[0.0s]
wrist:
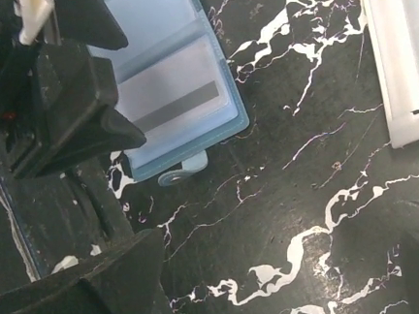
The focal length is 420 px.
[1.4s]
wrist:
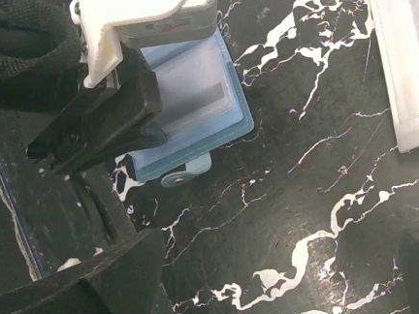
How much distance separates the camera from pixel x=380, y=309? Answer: Approx. 9.8 inches
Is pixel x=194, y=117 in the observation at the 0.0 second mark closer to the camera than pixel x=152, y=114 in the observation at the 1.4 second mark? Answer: No
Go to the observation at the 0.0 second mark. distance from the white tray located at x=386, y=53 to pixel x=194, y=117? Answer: Approx. 5.7 inches
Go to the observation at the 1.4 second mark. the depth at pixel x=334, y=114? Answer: Approx. 11.1 inches
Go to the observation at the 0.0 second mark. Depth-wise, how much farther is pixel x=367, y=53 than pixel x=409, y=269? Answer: Approx. 6.0 inches
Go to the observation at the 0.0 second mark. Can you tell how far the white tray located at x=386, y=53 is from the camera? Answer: Approx. 9.3 inches
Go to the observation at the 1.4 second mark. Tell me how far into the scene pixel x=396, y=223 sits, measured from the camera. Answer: Approx. 9.9 inches
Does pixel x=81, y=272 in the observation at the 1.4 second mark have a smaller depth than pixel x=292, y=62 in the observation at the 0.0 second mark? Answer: Yes
